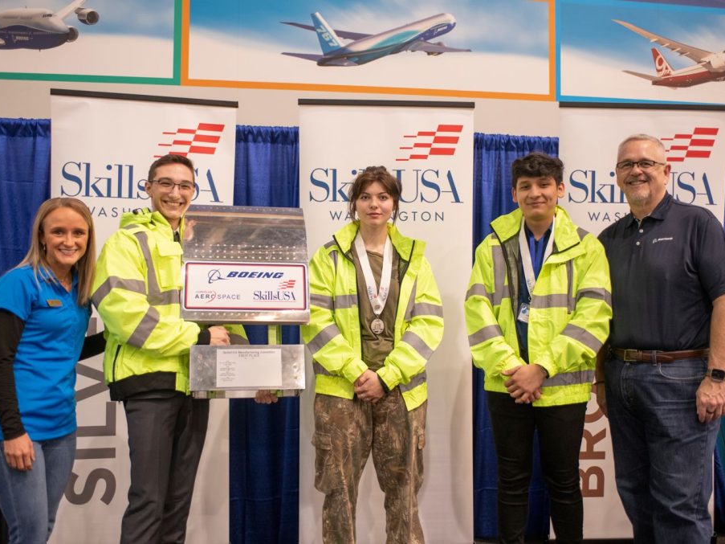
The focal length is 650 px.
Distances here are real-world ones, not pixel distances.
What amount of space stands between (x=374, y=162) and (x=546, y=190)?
104 cm

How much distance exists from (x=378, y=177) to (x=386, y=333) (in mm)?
655

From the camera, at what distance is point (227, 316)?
2230 mm

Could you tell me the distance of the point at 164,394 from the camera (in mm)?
2312

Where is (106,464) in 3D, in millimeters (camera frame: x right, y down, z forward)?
(-1313, 988, 3325)

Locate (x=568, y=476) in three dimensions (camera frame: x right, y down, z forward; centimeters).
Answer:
(82, 81, 256)

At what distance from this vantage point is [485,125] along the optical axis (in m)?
4.38

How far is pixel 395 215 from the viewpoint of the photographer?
2901 mm

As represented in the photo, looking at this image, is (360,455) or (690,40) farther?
(690,40)

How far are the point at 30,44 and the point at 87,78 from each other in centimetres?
42

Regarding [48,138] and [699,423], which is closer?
[699,423]

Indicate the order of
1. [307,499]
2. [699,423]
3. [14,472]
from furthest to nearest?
1. [307,499]
2. [699,423]
3. [14,472]

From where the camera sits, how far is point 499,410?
2.64 metres

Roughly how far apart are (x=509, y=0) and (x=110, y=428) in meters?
3.73

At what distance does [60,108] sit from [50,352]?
5.50 feet

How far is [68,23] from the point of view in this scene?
4.15 meters

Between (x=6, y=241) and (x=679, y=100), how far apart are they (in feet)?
14.8

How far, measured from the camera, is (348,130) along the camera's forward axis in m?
3.38

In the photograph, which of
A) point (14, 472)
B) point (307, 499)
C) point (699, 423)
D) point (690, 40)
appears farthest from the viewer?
point (690, 40)

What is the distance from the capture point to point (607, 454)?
3.62 meters

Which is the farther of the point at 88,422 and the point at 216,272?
the point at 88,422

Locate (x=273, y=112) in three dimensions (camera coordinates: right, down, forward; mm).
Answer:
(-583, -1046, 4238)

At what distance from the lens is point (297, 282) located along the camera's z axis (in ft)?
7.59
